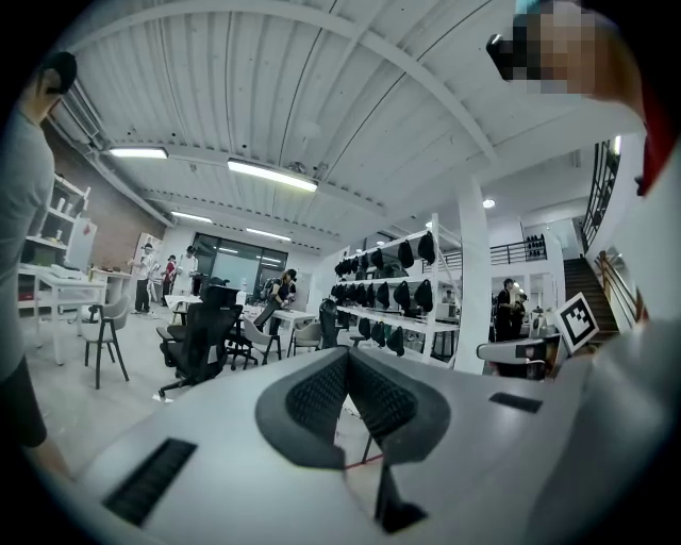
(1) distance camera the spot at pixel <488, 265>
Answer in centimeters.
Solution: From where the picture was taken, the spot at pixel <488, 265> is about 121 cm away.
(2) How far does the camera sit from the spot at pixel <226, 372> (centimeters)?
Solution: The spot at pixel <226, 372> lies at roughly 156 cm from the camera.
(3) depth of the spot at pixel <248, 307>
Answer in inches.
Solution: The camera is separated from the spot at pixel <248, 307> by 190 in.
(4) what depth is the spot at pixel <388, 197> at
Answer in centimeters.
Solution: Along the camera's viewing axis, the spot at pixel <388, 197> is 255 cm out.
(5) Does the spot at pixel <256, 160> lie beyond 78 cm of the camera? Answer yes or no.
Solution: Yes.
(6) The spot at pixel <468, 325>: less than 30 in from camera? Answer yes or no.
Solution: No.
